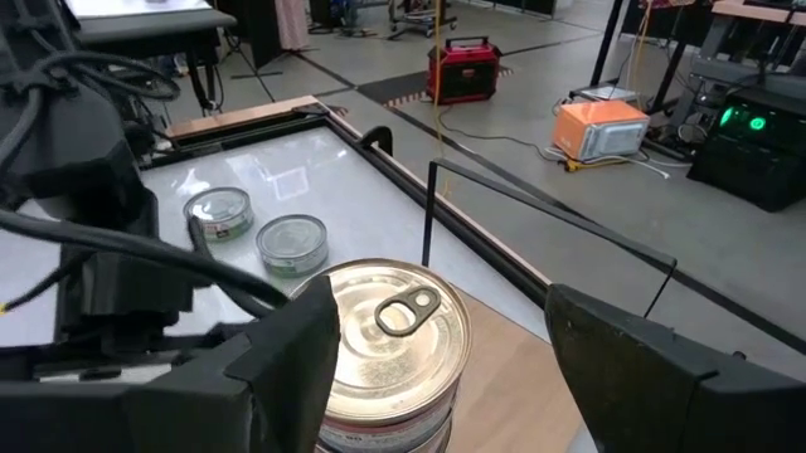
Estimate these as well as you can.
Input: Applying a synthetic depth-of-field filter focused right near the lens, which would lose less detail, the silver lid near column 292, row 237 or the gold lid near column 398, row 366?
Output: the gold lid
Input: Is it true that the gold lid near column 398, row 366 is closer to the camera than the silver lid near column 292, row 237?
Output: yes
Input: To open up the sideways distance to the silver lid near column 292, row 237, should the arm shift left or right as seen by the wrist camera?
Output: right
